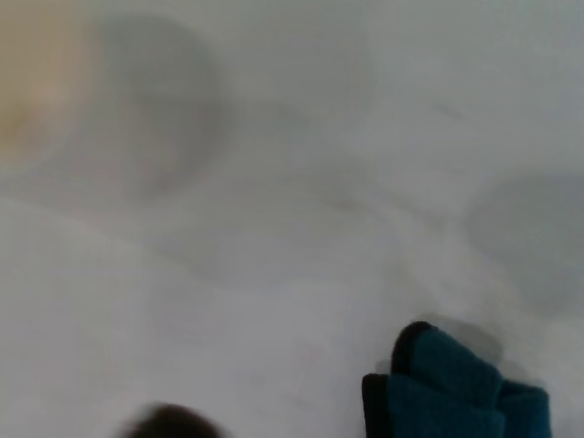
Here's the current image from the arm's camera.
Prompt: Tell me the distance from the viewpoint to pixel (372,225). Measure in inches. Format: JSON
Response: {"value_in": 9.2}

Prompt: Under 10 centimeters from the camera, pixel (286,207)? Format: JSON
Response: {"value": false}

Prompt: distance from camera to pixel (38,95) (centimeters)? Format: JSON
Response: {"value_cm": 24.2}

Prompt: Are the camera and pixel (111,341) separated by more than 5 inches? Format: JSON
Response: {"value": true}

